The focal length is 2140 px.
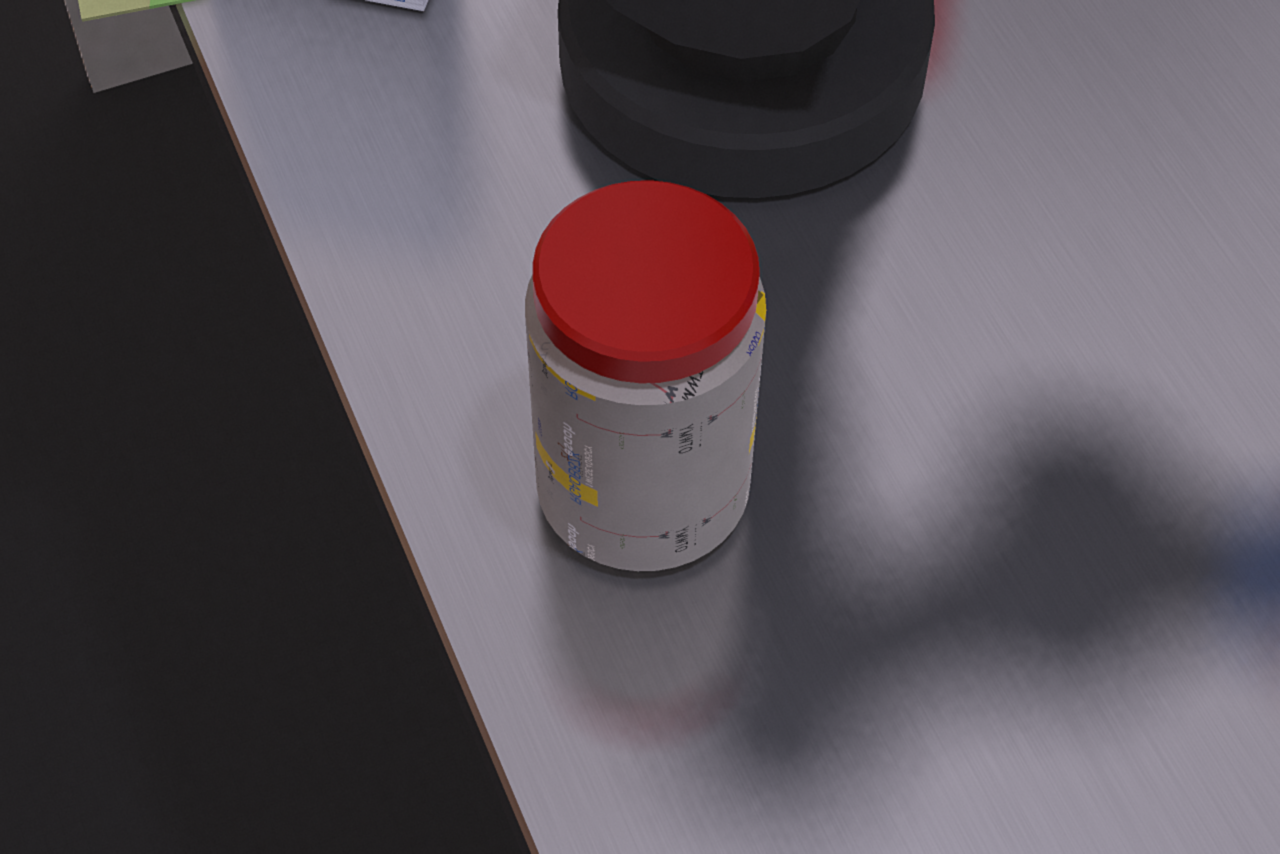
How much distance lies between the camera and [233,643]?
4.931 feet

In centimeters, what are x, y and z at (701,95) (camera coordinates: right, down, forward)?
(2.2, -12.1, 77.8)

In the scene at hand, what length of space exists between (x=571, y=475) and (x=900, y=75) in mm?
219

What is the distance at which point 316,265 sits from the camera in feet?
2.553

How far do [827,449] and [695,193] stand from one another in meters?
0.134

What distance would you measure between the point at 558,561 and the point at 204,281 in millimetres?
1029

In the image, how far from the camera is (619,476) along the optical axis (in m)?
0.654

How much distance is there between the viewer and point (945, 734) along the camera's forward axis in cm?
67.7

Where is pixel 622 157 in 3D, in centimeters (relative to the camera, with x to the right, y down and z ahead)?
(-0.7, -10.1, 79.9)

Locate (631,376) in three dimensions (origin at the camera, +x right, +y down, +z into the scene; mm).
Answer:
(-2, -14, 614)

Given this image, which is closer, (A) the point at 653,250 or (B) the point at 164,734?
(A) the point at 653,250

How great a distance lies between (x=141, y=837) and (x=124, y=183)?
0.569m

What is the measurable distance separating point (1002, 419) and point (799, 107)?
0.136 meters

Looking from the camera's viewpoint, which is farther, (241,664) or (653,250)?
(241,664)

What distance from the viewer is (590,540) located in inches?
27.33

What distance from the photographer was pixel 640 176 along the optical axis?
0.802 meters

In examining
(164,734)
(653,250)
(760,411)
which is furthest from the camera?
(164,734)

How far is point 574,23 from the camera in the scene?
79.7 cm

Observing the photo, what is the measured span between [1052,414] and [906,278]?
75 mm

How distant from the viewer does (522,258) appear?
2.561 feet

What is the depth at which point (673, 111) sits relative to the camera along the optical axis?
0.774 metres

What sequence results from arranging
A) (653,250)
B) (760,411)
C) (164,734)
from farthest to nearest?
(164,734)
(760,411)
(653,250)
